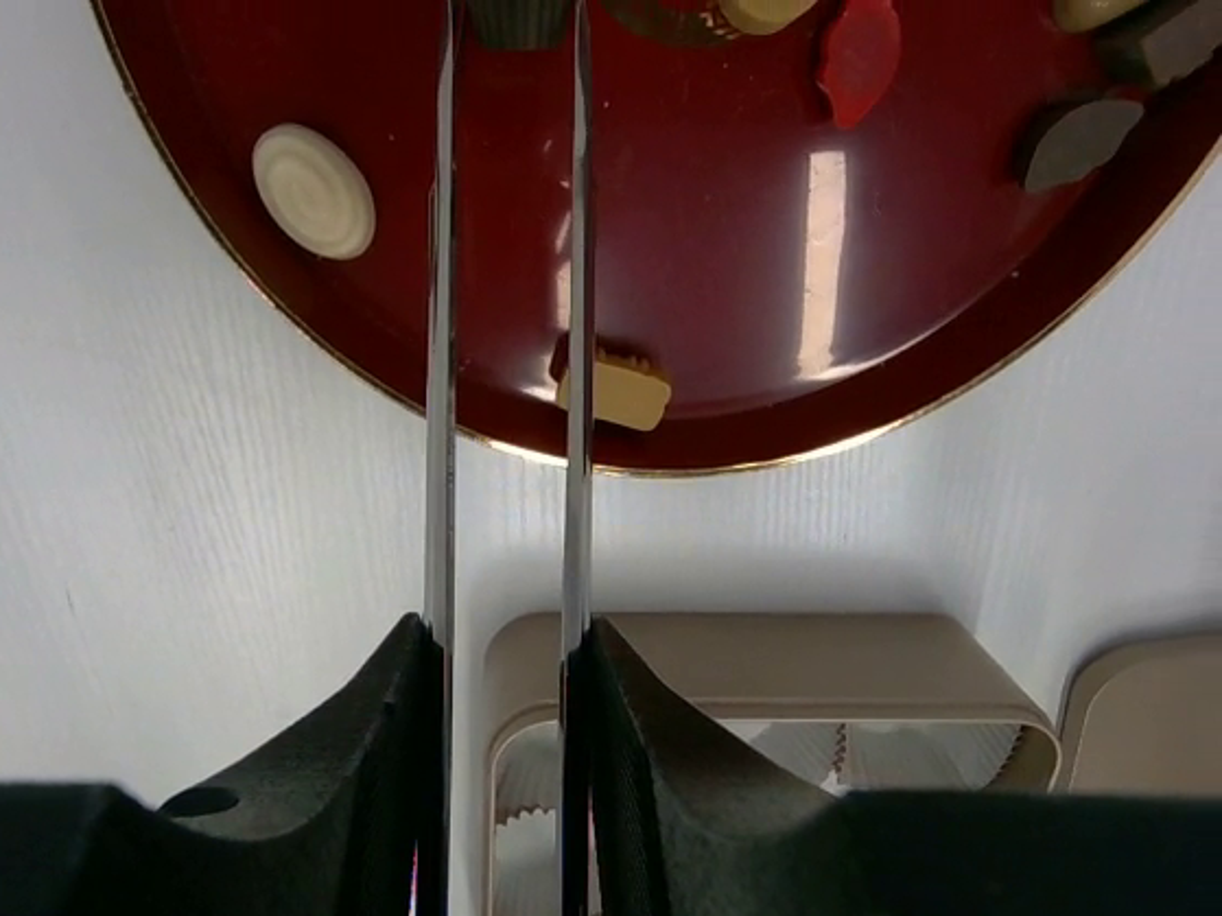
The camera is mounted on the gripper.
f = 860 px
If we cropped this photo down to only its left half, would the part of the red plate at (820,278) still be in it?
No
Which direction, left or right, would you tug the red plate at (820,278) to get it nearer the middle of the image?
Left
